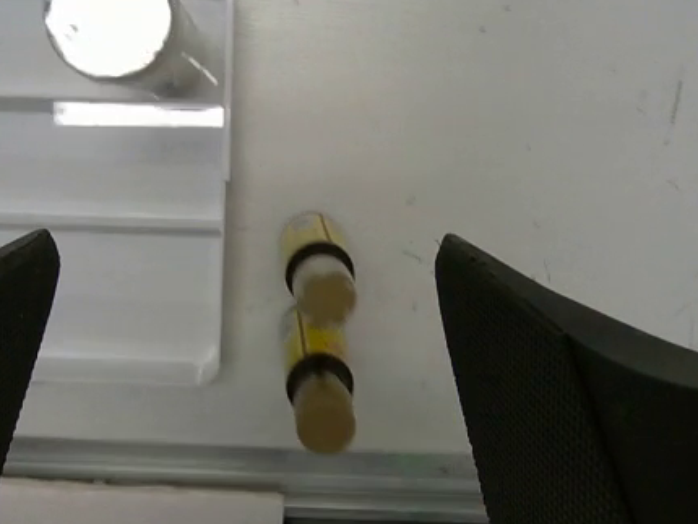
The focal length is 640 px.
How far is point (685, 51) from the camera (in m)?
0.427
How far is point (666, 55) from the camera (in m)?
0.427
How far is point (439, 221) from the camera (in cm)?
43.6
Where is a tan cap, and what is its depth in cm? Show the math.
Pixel: (323, 409)
Opposite edges: (318, 374), (329, 452)
Size in the image = √((329 - 318)² + (452 - 374)²) = 79 px
Physical size ≈ 3.6 cm
Depth = focal length × physical size / size in the image = 640 × 3.6 / 79 = 29.2 cm
